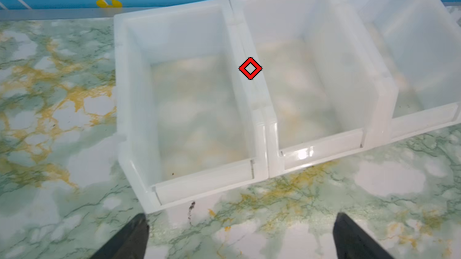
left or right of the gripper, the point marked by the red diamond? Right
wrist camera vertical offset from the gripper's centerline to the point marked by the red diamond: Up: 3.0 cm
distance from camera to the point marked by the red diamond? 19.4 cm
